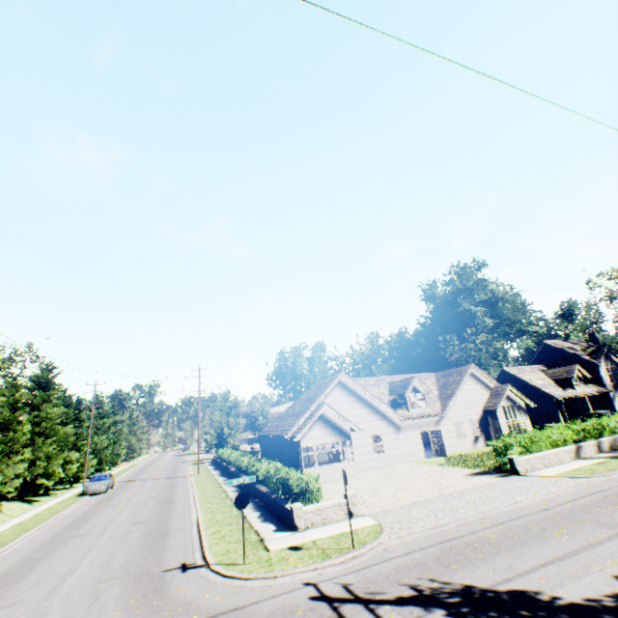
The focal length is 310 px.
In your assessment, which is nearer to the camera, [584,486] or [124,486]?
[584,486]

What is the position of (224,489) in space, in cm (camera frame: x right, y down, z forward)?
(-640, 1363, 2339)

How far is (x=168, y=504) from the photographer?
20844 millimetres

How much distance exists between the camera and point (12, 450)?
2359 cm

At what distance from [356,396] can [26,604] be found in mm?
21350

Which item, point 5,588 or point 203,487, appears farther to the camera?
point 203,487

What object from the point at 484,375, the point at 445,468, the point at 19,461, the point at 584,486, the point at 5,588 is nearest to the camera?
the point at 5,588

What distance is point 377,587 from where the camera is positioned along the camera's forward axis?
309 inches

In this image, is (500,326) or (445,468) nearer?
(445,468)

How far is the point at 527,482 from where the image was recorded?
15.4 m

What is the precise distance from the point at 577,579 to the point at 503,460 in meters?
12.5

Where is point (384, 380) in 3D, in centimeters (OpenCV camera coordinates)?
(810, 769, 3303)

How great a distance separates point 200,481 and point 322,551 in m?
22.8

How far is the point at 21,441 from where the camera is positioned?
2383 cm

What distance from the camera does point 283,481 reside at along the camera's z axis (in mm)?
16156

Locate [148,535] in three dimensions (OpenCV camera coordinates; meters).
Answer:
(-7.56, 10.65, 14.54)

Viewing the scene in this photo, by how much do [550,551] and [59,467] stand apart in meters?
41.6

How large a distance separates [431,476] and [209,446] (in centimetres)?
6430

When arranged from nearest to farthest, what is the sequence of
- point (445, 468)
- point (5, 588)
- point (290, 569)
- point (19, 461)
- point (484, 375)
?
point (290, 569) < point (5, 588) < point (445, 468) < point (19, 461) < point (484, 375)

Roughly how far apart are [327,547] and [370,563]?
1.76 meters

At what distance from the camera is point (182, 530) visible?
1466cm

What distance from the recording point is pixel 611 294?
52.5m

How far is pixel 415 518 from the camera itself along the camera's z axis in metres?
12.3
